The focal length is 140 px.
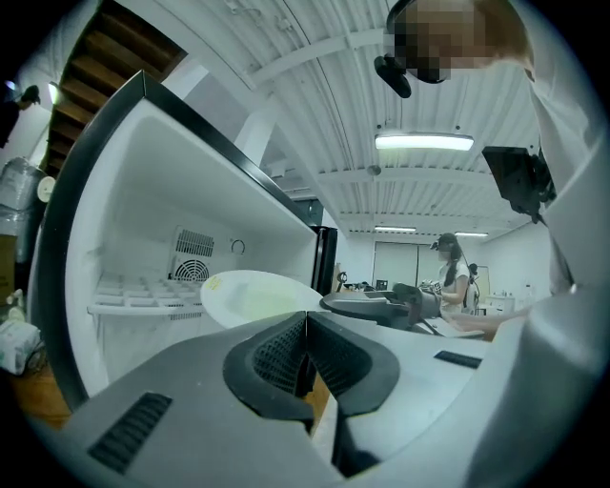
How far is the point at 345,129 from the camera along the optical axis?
2031 mm

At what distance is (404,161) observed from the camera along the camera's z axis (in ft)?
7.881

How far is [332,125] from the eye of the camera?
200.1 cm

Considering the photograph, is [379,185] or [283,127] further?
[379,185]

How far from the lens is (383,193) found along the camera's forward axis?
145.27 inches

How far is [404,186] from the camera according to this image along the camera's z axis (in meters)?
3.132

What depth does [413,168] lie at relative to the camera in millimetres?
2502

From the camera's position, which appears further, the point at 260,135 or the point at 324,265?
the point at 260,135

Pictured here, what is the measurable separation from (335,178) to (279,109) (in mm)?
1929

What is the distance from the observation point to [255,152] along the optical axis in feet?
4.809

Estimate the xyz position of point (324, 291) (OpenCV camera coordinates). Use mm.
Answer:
(51, 144, 410)

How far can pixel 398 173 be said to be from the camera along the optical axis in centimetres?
263.4

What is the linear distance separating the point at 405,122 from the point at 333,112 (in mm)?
1144

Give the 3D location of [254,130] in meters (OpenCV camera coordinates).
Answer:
(-0.615, -1.330, 1.400)

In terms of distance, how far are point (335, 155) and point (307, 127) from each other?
86.0cm

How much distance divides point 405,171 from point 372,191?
1.148 m

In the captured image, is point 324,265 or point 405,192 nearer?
point 324,265
